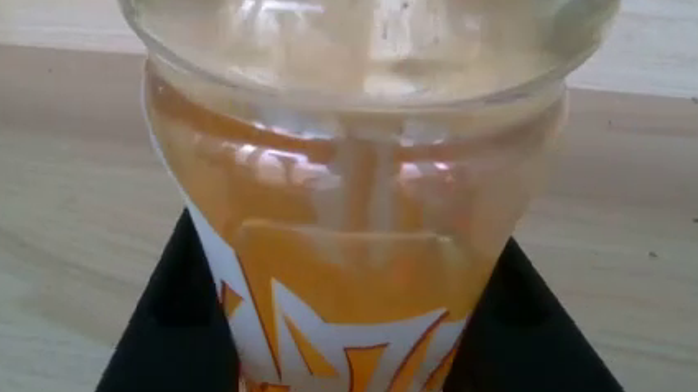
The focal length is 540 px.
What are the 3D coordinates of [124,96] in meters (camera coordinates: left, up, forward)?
(0.178, 0.078, 0.410)

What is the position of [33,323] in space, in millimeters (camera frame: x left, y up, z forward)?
(144, -58, 233)

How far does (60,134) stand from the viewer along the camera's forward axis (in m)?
0.367

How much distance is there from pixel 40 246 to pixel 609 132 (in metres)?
0.352

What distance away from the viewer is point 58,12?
47.0cm

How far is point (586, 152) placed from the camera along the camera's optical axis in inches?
13.72

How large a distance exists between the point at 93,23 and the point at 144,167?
0.721 feet

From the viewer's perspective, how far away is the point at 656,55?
1.273 feet

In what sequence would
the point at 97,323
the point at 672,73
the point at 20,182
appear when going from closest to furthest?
the point at 97,323, the point at 20,182, the point at 672,73

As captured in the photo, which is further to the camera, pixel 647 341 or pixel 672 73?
pixel 672 73

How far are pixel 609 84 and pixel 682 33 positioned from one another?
52 mm

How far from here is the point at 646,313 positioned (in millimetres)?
249

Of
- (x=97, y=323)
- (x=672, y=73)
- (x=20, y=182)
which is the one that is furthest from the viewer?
(x=672, y=73)

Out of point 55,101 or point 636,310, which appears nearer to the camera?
point 636,310

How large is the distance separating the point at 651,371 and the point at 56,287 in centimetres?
26.2

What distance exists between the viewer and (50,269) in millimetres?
261

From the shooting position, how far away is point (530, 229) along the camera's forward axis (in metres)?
0.291

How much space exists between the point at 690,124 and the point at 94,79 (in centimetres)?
44.3

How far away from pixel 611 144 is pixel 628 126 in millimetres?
27

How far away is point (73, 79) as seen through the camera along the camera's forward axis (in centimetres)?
43.7

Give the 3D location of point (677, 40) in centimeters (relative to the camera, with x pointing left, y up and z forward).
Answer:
(-21.6, 10.3, 38.0)

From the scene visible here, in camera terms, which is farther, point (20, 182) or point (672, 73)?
point (672, 73)

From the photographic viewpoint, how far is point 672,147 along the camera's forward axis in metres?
0.353
